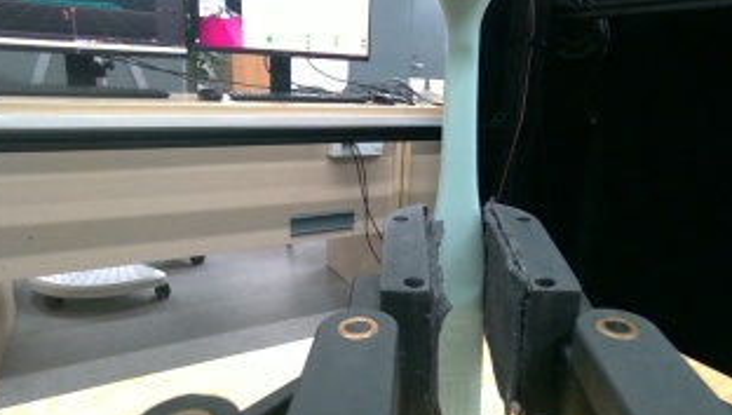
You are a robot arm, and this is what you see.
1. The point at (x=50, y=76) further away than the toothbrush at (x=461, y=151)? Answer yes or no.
yes
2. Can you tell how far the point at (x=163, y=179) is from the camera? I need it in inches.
53.7 in
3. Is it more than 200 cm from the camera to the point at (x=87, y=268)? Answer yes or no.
no
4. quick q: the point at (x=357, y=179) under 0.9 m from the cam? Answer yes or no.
no
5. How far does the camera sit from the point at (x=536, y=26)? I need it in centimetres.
127.3 cm
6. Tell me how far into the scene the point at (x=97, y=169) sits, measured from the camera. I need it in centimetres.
129.6 cm
